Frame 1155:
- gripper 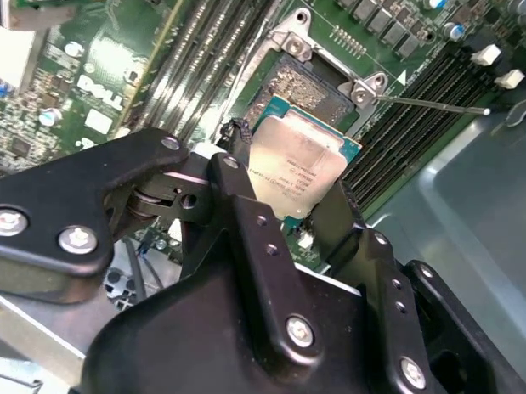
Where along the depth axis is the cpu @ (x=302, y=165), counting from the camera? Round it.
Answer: 15 centimeters
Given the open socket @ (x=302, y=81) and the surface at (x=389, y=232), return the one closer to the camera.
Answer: the open socket @ (x=302, y=81)
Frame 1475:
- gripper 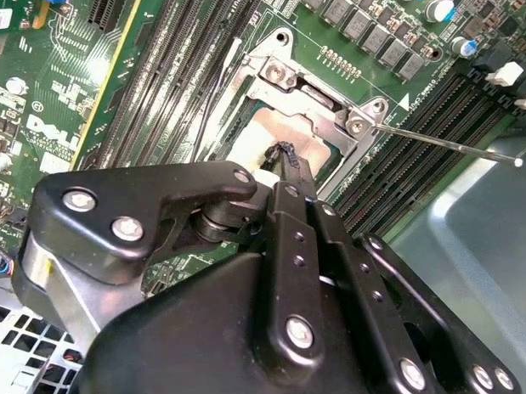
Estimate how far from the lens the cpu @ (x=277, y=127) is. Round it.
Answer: 16 centimeters
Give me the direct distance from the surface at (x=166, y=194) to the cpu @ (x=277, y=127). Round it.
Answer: 9 centimeters
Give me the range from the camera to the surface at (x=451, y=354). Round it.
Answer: 9 centimeters
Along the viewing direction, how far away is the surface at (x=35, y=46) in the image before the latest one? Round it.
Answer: 18 centimeters
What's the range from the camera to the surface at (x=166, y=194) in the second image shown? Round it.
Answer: 9 centimeters
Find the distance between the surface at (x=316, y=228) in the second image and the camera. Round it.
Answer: 12 centimeters
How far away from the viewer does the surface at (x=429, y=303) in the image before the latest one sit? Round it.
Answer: 11 centimeters
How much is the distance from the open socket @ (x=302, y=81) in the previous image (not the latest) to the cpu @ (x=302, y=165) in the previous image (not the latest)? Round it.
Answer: 6 centimeters
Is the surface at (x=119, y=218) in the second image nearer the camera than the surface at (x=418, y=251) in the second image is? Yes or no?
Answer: yes
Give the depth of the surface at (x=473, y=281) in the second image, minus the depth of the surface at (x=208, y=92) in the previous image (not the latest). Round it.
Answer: -4 centimeters
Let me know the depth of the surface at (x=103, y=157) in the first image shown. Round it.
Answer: 9 centimeters
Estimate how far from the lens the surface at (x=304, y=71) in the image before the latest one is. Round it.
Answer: 19 centimeters
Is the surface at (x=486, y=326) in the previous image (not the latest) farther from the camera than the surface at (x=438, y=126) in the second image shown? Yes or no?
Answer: no
